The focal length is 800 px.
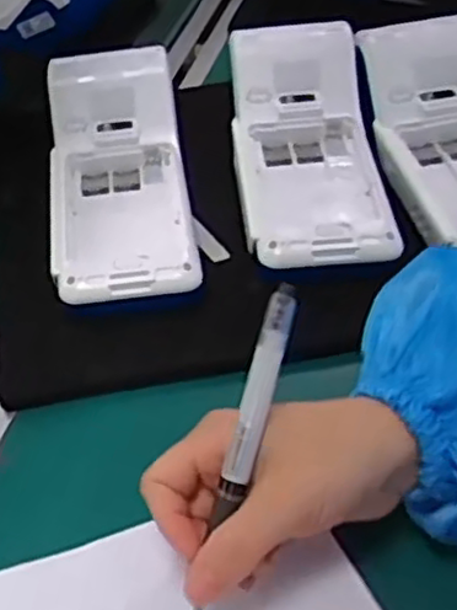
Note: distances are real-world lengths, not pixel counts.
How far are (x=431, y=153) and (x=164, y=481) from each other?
290mm

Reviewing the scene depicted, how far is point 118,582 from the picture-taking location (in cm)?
34.1

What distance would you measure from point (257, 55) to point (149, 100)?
0.074m

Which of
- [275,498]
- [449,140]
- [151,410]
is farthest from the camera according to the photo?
[449,140]

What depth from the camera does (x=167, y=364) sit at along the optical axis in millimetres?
423

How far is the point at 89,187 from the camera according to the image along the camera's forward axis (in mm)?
489

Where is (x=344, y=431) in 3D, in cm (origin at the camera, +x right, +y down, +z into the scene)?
(4.4, 4.9, 31.8)

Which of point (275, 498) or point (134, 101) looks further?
point (134, 101)

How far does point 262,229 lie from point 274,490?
178mm

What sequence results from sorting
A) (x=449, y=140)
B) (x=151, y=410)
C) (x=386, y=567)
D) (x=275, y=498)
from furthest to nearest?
(x=449, y=140) > (x=151, y=410) > (x=386, y=567) > (x=275, y=498)

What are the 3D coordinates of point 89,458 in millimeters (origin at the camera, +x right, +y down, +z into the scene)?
(-70, 76, 395)

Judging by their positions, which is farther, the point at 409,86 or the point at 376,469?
the point at 409,86

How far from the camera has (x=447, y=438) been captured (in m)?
0.320

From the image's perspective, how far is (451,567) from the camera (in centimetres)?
36.6

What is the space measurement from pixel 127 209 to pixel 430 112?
195 mm

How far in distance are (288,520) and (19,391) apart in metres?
0.171

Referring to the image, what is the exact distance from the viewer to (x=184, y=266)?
0.423m

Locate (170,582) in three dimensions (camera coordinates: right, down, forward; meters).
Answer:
(-0.025, 0.118, 0.343)

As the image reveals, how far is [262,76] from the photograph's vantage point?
1.655ft

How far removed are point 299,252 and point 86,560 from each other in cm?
19.1

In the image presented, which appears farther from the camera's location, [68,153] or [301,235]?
[68,153]

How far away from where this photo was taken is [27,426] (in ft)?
1.301

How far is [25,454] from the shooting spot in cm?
38.9
